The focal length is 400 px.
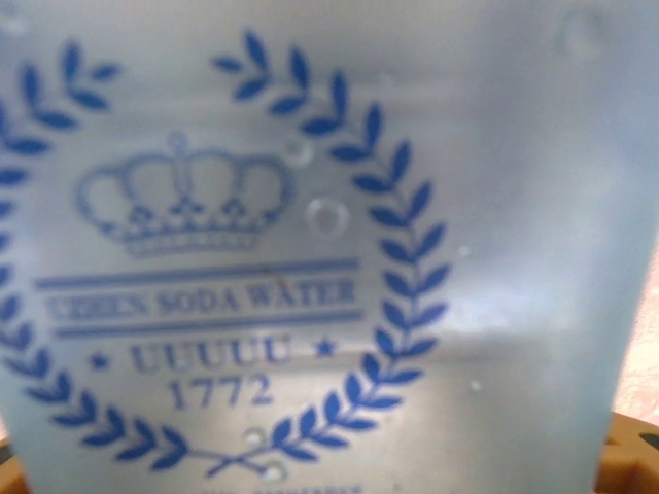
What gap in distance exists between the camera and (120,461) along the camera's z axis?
0.190ft

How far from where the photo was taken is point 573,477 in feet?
0.192

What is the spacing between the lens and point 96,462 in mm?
58

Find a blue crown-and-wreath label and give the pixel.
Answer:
(310, 258)

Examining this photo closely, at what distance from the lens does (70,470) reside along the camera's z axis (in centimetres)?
5.9

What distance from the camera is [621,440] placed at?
61 millimetres

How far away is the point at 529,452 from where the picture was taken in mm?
58
